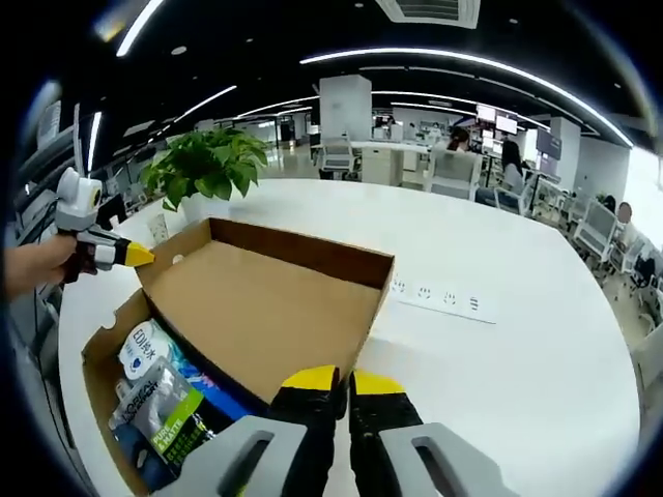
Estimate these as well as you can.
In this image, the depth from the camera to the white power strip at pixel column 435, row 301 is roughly 307 millimeters.
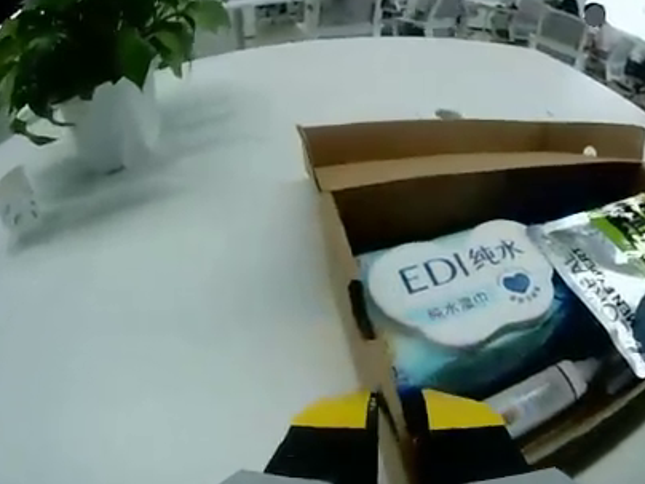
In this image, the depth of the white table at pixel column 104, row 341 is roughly 232 millimeters.
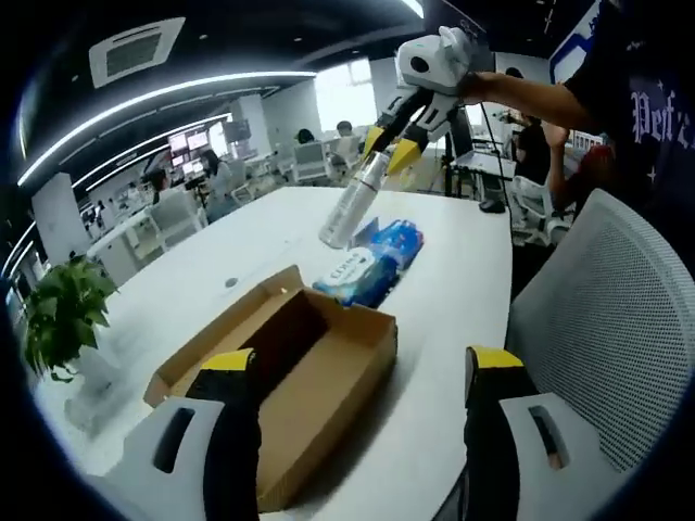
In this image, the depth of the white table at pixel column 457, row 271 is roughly 456 millimeters.
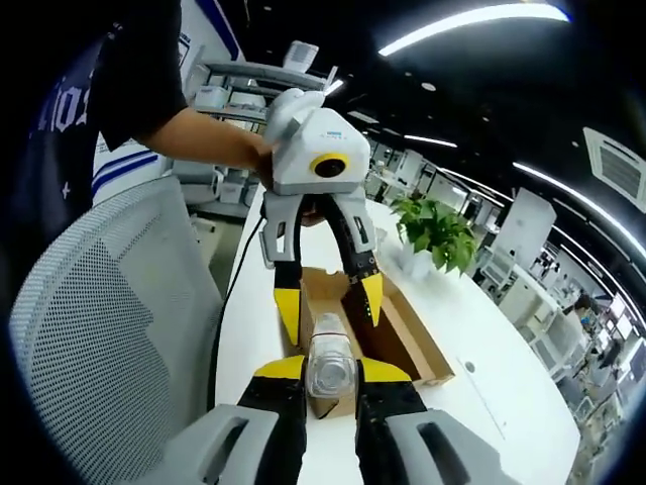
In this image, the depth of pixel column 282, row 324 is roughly 406 millimeters.
